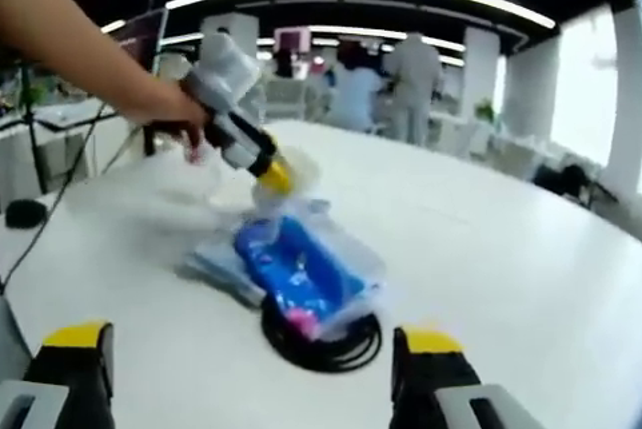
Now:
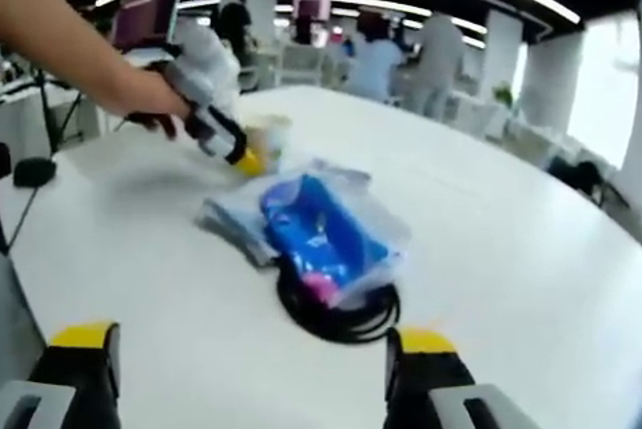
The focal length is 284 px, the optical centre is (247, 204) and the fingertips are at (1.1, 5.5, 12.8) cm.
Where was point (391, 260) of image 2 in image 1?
[368, 293]
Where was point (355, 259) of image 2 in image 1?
[334, 294]
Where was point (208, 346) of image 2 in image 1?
[199, 382]
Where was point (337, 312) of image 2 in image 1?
[319, 343]
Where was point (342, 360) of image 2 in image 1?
[326, 388]
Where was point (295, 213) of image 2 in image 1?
[277, 253]
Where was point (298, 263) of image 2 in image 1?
[280, 301]
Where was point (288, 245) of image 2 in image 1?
[272, 283]
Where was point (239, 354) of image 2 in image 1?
[228, 388]
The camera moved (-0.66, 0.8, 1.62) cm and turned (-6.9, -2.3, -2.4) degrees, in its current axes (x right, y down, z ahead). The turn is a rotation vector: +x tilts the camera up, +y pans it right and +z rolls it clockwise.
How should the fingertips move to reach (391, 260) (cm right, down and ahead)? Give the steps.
Same point in image 1: (368, 293)
Lens distortion: too large to triangulate
Depth ~ 19.9 cm
Right of the camera ~ 11.3 cm
Down from the camera ~ 4.4 cm
From the fingertips = (right, down, depth) - fingertips = (11.3, 4.4, 19.9) - (1.1, 5.5, 12.8) = (10.2, -1.1, 7.1) cm
Between the fingers? no
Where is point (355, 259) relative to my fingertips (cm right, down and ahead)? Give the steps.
Same point in image 1: (334, 294)
Lens distortion: too large to triangulate
Depth ~ 22.0 cm
Right of the camera ~ 9.0 cm
Down from the camera ~ 4.6 cm
From the fingertips = (right, down, depth) - fingertips = (9.0, 4.6, 22.0) - (1.1, 5.5, 12.8) = (7.9, -0.9, 9.2) cm
Between the fingers? no
